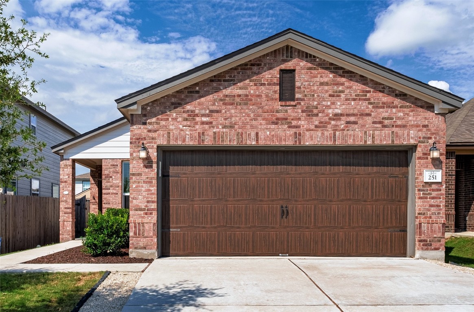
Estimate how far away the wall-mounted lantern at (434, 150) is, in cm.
892.2
